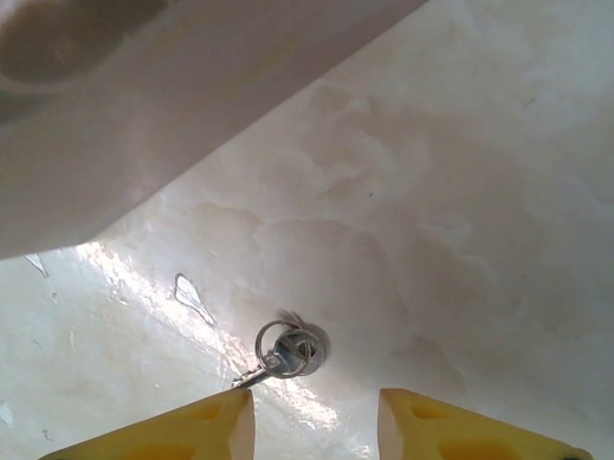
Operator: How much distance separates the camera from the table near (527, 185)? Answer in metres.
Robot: 0.114 metres, roughly.
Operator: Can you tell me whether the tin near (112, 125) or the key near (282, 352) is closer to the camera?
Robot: The tin, by the look of it.
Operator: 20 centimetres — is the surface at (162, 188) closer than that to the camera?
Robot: yep
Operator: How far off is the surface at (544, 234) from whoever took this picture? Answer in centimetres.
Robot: Close to 11.5 centimetres.
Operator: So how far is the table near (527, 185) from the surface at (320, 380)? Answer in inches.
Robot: About 3.0 inches.
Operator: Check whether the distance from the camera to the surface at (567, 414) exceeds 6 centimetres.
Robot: yep
